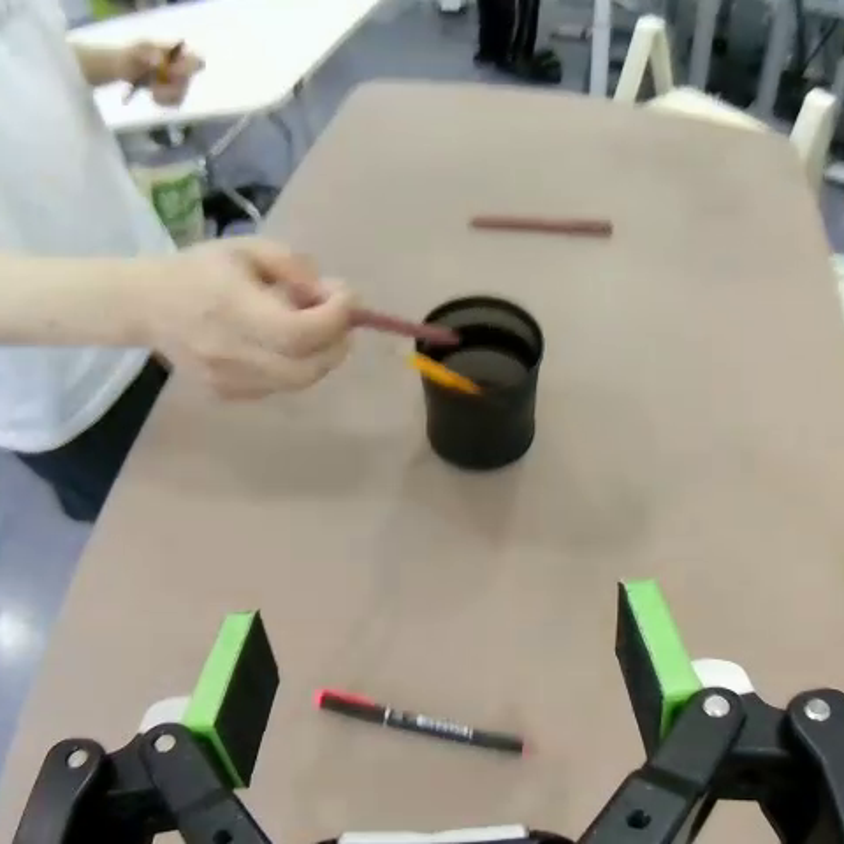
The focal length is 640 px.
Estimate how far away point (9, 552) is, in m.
1.516
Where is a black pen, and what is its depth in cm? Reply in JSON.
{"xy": [357, 707], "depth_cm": 37.0}
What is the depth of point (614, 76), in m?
2.464
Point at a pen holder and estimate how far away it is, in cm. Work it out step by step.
Position in the image: (479, 431)
Opposite edges: (473, 298), (495, 467)
Size in the image = √((495 - 473)² + (467 - 298)²) = 170 px
Actual size ≈ 12.0 cm
Distance from the camera = focal length × actual size / size in the image = 640 × 12.0 / 170 = 45.2 cm
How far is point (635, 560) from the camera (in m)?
0.417
